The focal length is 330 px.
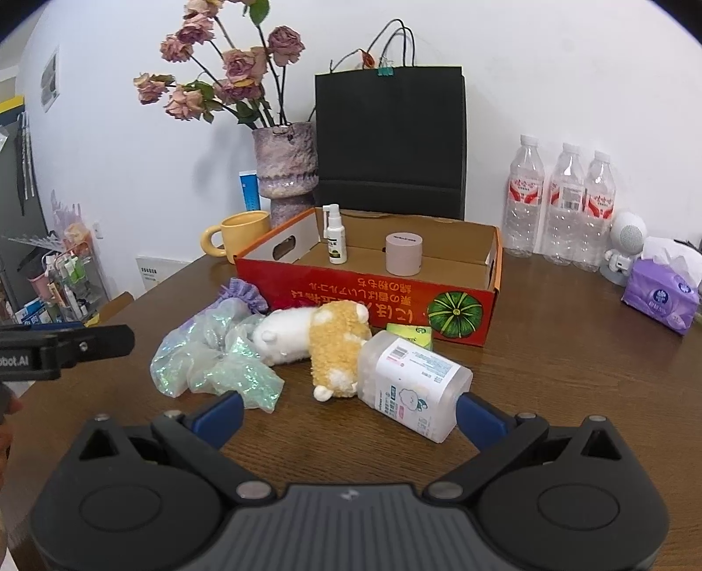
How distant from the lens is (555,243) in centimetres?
51.0

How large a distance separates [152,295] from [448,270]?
1.661 ft

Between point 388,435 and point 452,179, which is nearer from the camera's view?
point 388,435

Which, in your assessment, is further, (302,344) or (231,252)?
(231,252)

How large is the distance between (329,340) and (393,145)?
0.355 metres

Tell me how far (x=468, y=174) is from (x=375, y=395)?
0.485 m

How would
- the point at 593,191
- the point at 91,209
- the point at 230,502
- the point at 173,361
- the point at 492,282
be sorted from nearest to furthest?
the point at 230,502 → the point at 173,361 → the point at 492,282 → the point at 593,191 → the point at 91,209

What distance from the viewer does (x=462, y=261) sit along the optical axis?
1.691 feet

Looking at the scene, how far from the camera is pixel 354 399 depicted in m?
0.290

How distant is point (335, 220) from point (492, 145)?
0.326m

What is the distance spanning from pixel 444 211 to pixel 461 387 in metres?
0.356

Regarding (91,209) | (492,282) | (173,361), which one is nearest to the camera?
(173,361)

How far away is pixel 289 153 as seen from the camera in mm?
550

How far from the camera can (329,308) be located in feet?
1.035

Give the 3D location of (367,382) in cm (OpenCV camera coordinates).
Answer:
(1.3, 5.2, 25.7)

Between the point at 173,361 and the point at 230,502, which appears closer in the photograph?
the point at 230,502

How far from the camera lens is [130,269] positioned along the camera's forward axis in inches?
48.65

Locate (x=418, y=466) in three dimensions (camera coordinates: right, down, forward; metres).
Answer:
(0.052, 0.114, 0.227)

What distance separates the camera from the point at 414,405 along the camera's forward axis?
0.231 metres

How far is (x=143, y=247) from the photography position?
1099 millimetres

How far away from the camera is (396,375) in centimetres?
23.1

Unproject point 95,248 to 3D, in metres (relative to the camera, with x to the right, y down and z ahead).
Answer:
(-1.357, -0.361, 1.317)

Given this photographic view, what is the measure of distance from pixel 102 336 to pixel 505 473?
0.639 feet
